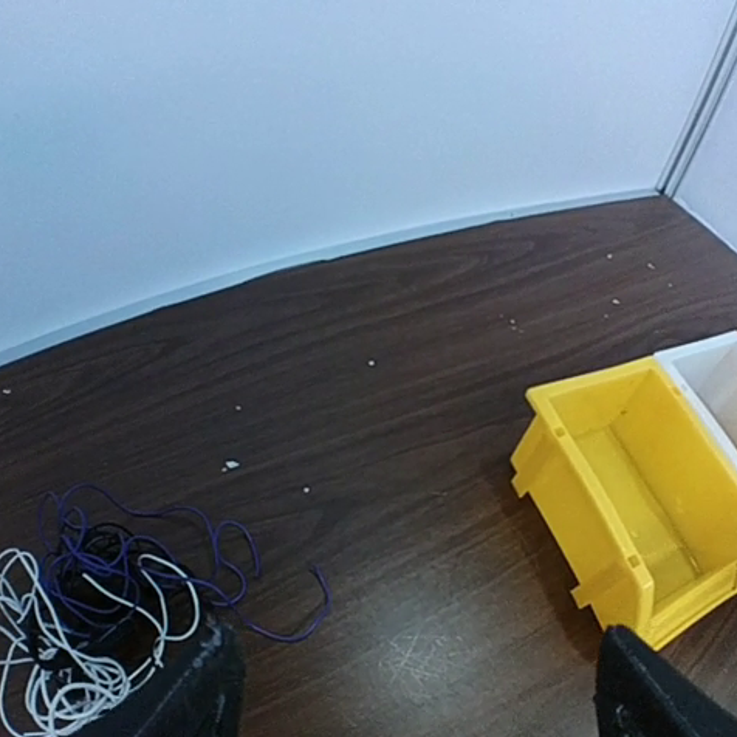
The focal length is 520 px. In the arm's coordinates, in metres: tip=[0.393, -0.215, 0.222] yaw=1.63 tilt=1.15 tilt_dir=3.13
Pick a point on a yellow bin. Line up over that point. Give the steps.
Yellow bin: pixel (651, 514)
Going straight down, the gripper lands at: (364, 724)
Offset right in the picture ≈ 0.210 m
Offset up in the picture ≈ 0.145 m
Picture right, in the arm's axes = (cos(yaw), sin(yaw)) = (cos(1.63), sin(1.63)) = (-0.059, 0.998)
Picture up, in the arm's axes = (-sin(yaw), cos(yaw)) = (-0.998, -0.059)
Move = offset right × picture right + offset up × picture up = 0.210 × (-0.059, 0.998) + 0.145 × (-0.998, -0.059) = (-0.157, 0.201) m
Goal = tip + move = (0.393, -0.215) + (-0.157, 0.201) = (0.236, -0.014) m
Length of the move = √((-0.157)² + 0.201²) = 0.255 m
Already lined up (within 0.02 m)? 0.255 ≥ 0.02, so no
